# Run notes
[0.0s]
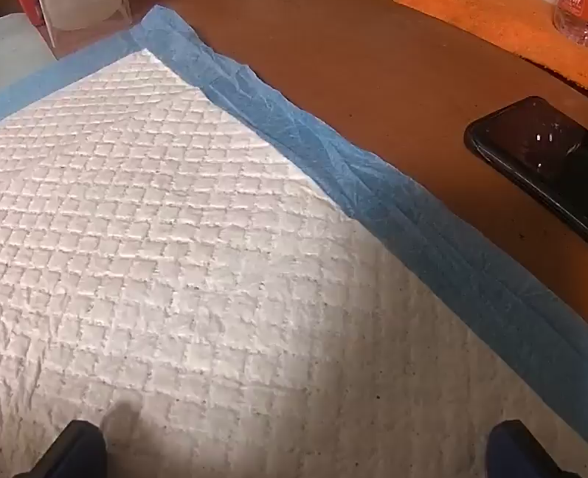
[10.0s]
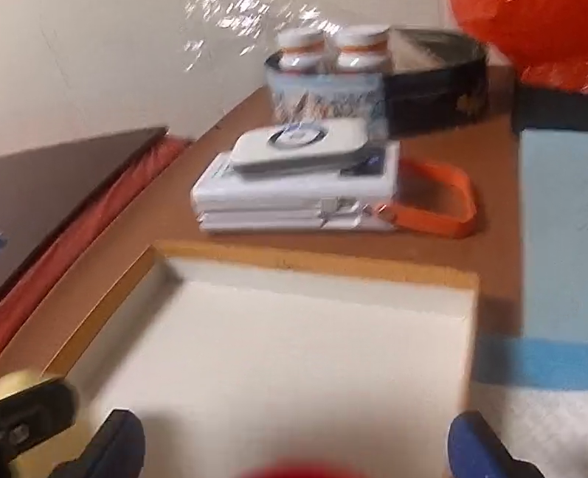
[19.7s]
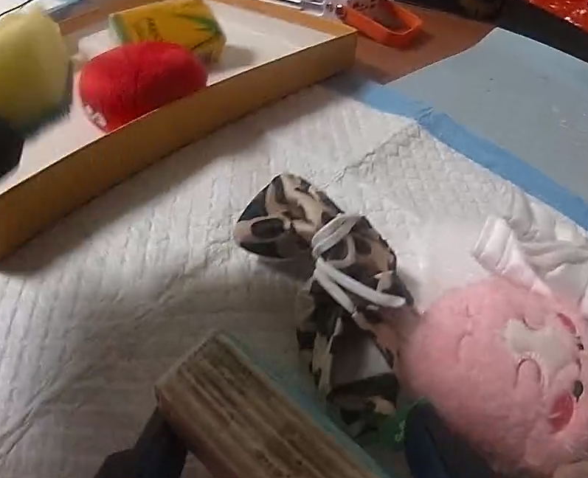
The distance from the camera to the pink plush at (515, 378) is 0.111m.
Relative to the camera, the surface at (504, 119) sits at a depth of 0.304m.
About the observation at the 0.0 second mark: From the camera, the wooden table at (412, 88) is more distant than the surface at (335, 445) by 0.124m.
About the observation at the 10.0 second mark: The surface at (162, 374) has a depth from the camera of 0.244m.
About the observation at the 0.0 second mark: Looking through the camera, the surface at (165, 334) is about 0.130m away.
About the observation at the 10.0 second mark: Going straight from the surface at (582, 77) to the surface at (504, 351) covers 0.310m.
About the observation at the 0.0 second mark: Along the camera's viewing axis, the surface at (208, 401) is 0.116m out.
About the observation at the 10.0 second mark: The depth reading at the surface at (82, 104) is 0.887m.
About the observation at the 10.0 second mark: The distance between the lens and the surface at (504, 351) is 0.215m.
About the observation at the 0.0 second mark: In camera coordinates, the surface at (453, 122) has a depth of 0.209m.
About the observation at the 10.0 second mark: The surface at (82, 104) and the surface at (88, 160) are 0.210m apart.
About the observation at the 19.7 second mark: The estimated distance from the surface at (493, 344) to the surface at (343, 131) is 0.173m.
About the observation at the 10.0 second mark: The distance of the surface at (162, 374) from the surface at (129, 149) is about 0.609m.
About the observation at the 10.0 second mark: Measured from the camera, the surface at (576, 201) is 0.309m away.
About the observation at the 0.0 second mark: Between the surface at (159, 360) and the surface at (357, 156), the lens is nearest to the surface at (159, 360).
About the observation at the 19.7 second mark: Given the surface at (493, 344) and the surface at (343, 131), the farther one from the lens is the surface at (343, 131).
